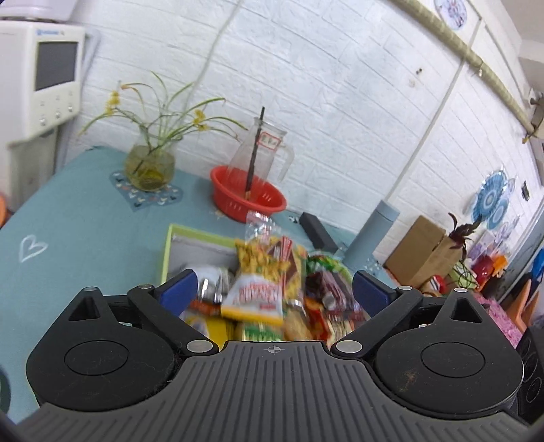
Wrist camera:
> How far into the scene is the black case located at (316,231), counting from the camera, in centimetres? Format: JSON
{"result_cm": 64.0}
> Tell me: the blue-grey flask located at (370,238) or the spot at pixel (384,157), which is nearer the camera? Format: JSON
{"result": "blue-grey flask located at (370,238)"}
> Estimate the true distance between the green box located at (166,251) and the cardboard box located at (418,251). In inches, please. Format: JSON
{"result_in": 35.3}
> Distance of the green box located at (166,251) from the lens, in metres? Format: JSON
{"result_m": 0.245}
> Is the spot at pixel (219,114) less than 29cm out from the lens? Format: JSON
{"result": false}
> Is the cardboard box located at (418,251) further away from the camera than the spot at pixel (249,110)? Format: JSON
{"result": true}
